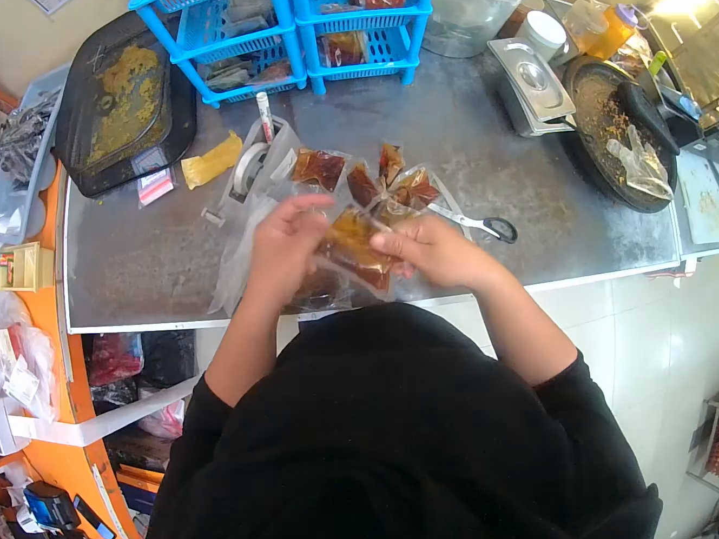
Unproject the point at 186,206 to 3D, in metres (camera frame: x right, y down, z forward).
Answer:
(-0.322, -0.119, 0.554)

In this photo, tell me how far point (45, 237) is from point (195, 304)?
0.52m

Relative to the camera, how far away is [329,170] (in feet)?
1.81

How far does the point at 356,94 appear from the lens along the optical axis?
0.57 metres

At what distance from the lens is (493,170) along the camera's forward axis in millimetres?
566

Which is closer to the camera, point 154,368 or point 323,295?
point 323,295

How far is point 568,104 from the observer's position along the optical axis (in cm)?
47.6

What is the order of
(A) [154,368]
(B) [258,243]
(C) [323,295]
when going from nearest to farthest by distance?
(B) [258,243], (C) [323,295], (A) [154,368]

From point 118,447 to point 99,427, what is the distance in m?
0.61

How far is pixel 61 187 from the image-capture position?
58.9 centimetres

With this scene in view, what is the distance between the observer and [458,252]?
315 mm

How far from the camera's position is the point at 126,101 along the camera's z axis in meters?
0.57

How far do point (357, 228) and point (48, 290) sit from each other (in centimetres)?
79.0

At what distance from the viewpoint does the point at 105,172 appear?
552 millimetres

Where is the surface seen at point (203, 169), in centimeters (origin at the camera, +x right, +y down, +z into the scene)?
(-29.0, -18.9, 55.4)

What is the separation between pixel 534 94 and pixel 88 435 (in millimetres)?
1244

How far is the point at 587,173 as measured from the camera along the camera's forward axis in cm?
57.2

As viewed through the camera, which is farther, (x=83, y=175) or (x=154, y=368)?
(x=154, y=368)

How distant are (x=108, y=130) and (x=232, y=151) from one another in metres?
0.35

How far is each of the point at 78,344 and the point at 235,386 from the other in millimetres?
651

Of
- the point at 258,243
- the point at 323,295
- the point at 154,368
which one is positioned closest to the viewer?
the point at 258,243

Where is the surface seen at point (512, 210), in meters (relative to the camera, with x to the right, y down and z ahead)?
(0.282, -0.108, 0.562)

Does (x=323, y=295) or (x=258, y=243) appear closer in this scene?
(x=258, y=243)
